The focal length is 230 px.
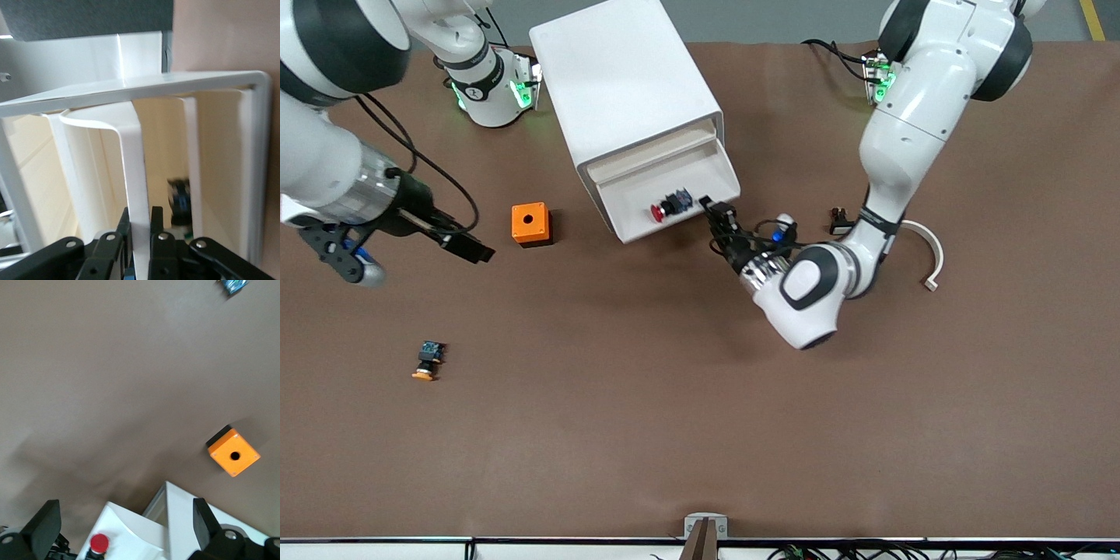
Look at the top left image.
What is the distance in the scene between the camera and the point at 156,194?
1.114ft

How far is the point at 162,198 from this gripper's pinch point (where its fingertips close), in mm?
172

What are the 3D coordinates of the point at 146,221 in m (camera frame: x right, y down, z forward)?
(0.004, 0.050, 0.138)

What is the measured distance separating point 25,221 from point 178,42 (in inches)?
20.36

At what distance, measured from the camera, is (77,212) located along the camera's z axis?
25.0 centimetres

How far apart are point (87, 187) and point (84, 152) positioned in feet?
0.124

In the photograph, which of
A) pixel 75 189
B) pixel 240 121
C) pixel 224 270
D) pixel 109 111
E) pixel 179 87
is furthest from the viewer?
pixel 240 121

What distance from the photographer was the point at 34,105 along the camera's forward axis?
221 mm

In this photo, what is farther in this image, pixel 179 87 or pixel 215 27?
pixel 215 27

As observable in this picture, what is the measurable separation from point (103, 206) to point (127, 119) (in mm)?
162

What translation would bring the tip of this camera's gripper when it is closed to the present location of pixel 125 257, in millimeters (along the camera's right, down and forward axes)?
(-10, 2, -37)

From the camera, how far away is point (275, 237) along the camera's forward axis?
257 mm

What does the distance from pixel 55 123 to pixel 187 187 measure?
6.75 inches

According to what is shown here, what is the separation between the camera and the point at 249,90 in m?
0.235

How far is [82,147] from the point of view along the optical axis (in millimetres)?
240

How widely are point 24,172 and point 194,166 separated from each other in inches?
8.24

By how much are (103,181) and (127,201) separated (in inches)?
5.69

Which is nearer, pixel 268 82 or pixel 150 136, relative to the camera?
pixel 268 82

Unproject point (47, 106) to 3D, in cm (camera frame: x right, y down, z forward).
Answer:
(-8.7, -3.1, 22.1)

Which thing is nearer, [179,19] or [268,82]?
[268,82]

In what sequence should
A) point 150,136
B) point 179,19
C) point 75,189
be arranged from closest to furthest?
1. point 75,189
2. point 150,136
3. point 179,19

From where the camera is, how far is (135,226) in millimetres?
139

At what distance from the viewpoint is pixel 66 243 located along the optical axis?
112 millimetres

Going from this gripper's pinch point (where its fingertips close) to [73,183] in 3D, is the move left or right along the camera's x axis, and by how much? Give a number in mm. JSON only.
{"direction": "left", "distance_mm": 70}

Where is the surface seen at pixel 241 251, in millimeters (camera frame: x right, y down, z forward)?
(146, 160, 312)

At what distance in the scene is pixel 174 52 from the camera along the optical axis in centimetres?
62.8

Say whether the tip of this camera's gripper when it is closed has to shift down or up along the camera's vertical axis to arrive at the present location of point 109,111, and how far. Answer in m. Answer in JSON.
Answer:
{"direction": "up", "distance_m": 0.087}
